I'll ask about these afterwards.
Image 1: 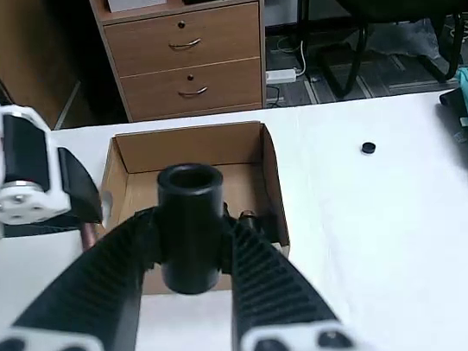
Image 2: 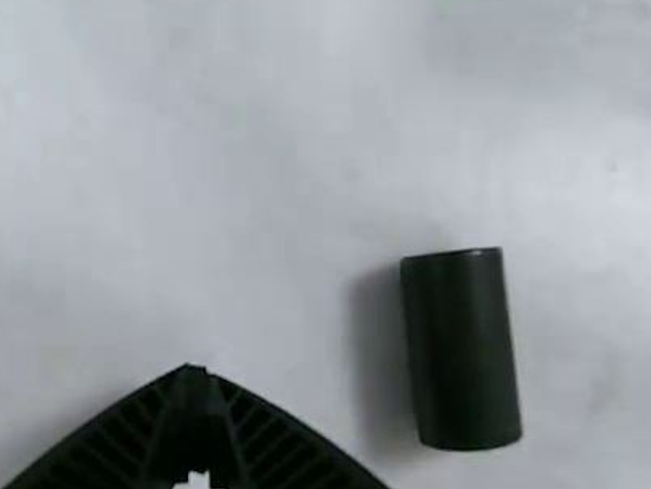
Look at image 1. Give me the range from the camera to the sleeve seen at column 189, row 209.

0.124 meters

